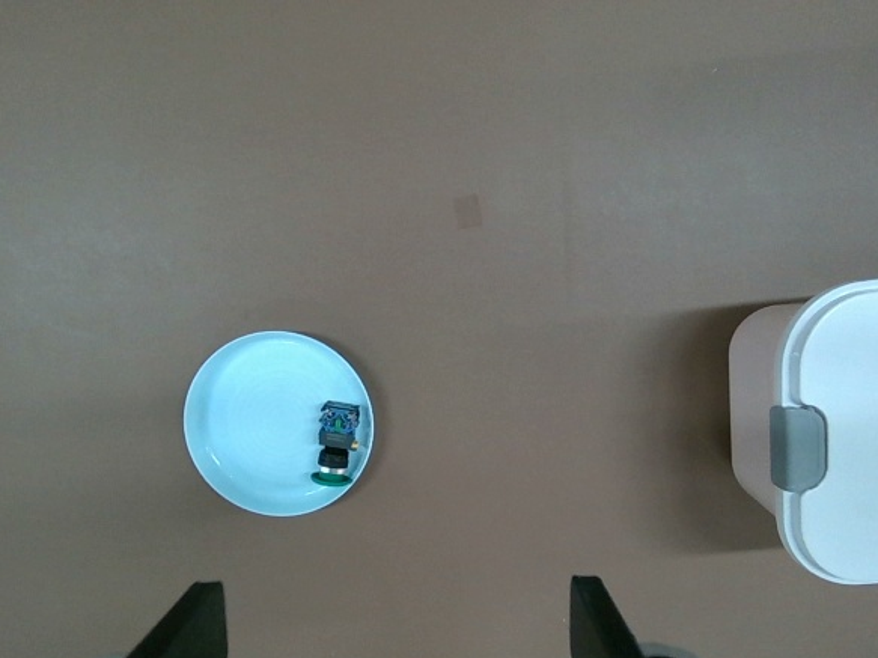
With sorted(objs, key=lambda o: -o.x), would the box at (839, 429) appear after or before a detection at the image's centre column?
before
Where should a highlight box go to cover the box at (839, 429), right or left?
right
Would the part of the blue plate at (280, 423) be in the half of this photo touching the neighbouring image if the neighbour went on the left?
yes
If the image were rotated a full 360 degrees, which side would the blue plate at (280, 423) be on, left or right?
left
